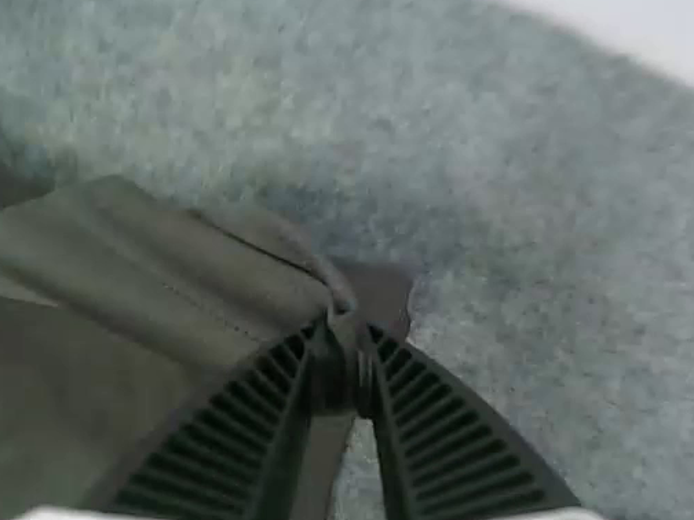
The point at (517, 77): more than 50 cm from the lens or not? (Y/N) N
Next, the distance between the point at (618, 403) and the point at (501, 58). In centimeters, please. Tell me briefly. ~18.9 cm
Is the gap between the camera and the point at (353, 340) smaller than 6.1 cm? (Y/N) N
